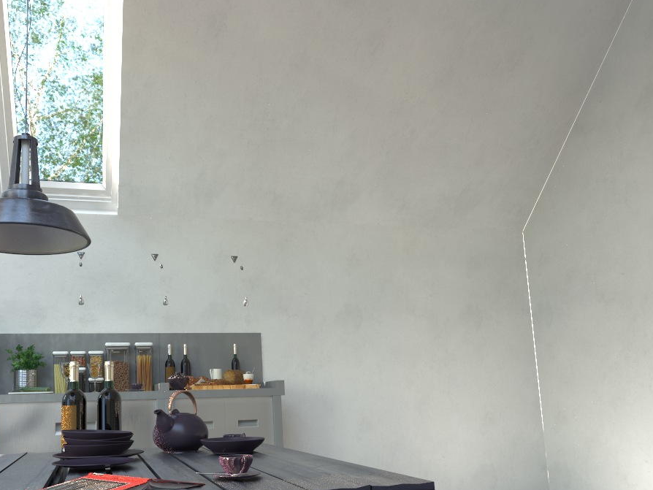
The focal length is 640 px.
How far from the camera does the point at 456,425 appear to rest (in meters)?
5.18

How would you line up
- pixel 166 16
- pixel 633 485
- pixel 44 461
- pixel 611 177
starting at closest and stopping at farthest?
pixel 44 461
pixel 166 16
pixel 633 485
pixel 611 177

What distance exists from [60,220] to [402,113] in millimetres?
3351

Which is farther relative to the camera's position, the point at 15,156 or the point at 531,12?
the point at 531,12

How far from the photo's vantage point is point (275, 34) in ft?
14.0

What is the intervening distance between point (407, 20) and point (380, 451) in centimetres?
311

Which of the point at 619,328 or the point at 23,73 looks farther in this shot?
the point at 619,328

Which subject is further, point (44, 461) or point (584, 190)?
point (584, 190)

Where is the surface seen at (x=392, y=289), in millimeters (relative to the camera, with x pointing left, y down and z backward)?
(-530, 366, -5270)

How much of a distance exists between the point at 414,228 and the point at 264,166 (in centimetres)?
145

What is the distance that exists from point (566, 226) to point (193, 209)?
9.67ft

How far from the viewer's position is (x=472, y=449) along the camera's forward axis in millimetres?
5177

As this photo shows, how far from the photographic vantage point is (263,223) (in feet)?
16.5

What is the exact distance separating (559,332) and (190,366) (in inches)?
117

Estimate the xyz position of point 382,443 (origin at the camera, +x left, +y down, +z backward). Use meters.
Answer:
(-0.42, 1.54, -4.92)

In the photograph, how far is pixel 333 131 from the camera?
4774 mm

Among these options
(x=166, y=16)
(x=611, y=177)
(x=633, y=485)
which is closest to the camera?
(x=166, y=16)

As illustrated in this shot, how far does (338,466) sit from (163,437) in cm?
81

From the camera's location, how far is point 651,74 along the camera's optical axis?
15.4 ft

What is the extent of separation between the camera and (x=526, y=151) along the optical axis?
5367 millimetres

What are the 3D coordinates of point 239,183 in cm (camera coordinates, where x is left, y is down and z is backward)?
(65, -46, -478)

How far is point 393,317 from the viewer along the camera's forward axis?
17.1ft

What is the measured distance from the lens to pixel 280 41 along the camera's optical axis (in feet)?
14.1
